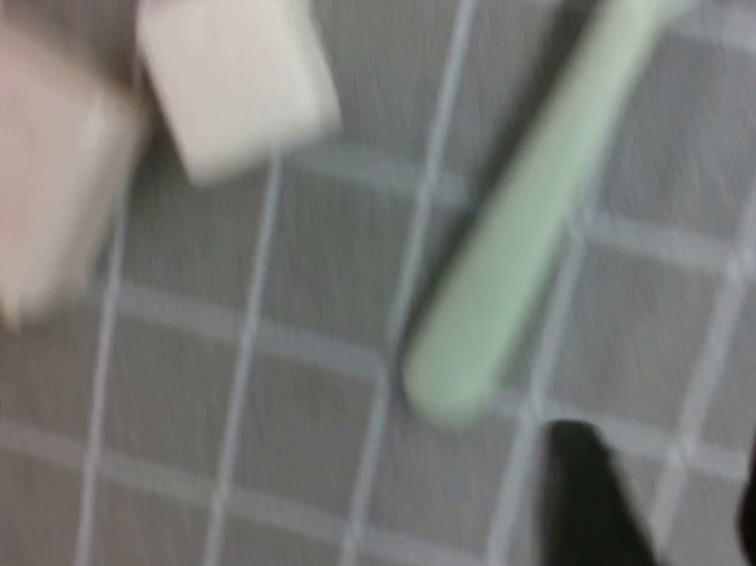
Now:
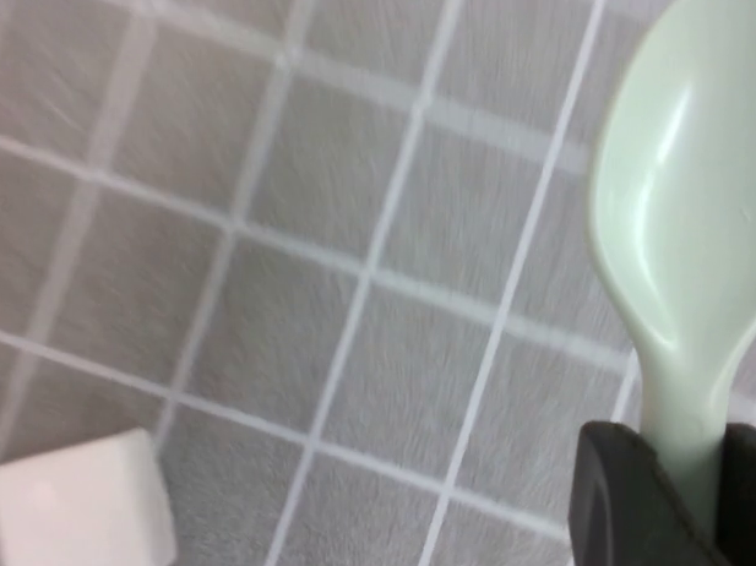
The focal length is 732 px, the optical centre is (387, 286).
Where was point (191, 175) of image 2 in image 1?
out of view
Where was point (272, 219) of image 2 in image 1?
out of view
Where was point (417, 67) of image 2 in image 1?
out of view
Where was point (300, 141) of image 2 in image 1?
out of view
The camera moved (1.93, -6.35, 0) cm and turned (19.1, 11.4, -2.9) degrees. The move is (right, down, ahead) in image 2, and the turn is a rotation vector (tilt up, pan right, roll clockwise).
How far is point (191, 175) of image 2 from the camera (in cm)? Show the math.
Match in image 1: out of view, so can't triangulate
Estimated depth ≈ 19.7 cm
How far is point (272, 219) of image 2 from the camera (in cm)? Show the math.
Match in image 1: out of view, so can't triangulate
Estimated depth ≈ 19.8 cm
